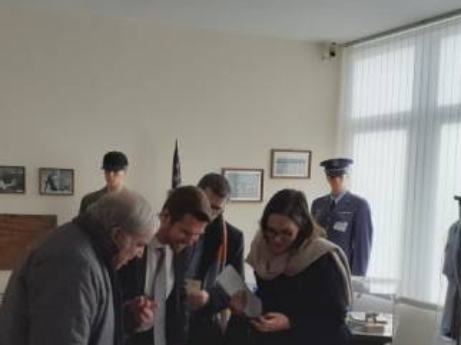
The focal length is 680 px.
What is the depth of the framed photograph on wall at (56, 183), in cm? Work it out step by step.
Endpoints: (38, 181), (74, 181)
Real size ~ 25.7 cm
Apparent size = 74 - 38 = 36 px
Depth = focal length * real size / apparent size = 680 * 25.7 / 36 = 485.4 cm
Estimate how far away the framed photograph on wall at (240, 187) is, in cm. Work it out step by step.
Endpoints: (221, 173), (264, 173)
Real size ~ 34.4 cm
Apparent size = 264 - 221 = 43 px
Depth = focal length * real size / apparent size = 680 * 34.4 / 43 = 544.0 cm
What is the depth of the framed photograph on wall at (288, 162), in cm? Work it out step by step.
Endpoints: (270, 164), (311, 164)
Real size ~ 34.3 cm
Apparent size = 311 - 270 = 41 px
Depth = focal length * real size / apparent size = 680 * 34.3 / 41 = 568.9 cm
